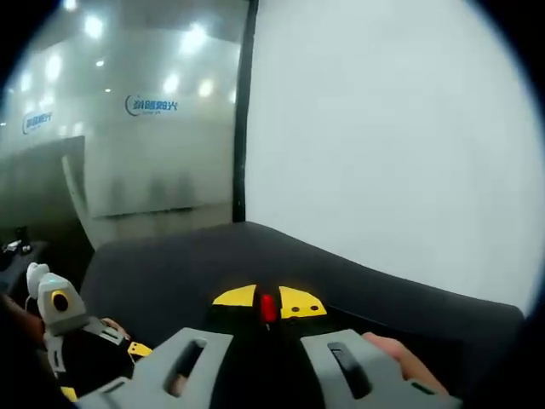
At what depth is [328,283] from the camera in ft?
1.201

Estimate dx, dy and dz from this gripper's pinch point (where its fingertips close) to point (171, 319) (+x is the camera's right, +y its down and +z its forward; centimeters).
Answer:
(-17.8, 14.0, 9.4)

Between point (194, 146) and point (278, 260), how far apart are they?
1.911 feet

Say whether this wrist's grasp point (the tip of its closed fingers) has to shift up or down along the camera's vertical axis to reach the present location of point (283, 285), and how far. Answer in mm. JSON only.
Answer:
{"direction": "down", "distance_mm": 121}

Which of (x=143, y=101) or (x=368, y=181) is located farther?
(x=143, y=101)

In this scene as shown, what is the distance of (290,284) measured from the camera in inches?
14.32

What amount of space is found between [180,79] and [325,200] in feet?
2.547

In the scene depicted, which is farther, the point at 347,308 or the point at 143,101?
the point at 143,101

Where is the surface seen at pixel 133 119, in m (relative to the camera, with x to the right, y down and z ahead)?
(-0.549, -0.335, 0.503)

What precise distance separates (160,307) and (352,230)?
497 mm

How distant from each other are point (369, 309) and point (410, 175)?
0.310m

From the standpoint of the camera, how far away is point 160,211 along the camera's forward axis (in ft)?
2.174

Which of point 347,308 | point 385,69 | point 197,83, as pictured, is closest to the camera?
point 347,308

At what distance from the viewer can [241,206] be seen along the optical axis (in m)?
0.865

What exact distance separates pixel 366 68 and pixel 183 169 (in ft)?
2.512

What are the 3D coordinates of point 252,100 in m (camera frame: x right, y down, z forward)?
(-0.088, -0.489, 0.749)

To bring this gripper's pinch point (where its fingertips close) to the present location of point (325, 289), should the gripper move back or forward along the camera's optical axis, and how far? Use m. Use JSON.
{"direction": "forward", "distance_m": 0.216}

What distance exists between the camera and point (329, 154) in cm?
49.7

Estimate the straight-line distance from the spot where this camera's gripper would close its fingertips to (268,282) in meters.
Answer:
0.272

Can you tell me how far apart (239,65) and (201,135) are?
17.27 inches

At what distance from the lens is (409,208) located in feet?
1.104

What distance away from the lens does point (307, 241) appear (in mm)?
594

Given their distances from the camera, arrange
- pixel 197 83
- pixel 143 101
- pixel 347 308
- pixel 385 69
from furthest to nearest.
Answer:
pixel 197 83
pixel 143 101
pixel 385 69
pixel 347 308

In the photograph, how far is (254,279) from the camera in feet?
1.237

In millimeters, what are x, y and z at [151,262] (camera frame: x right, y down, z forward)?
(-325, 158, 392)

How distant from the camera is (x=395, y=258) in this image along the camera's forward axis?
14.42 inches

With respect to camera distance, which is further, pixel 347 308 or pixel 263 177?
pixel 263 177
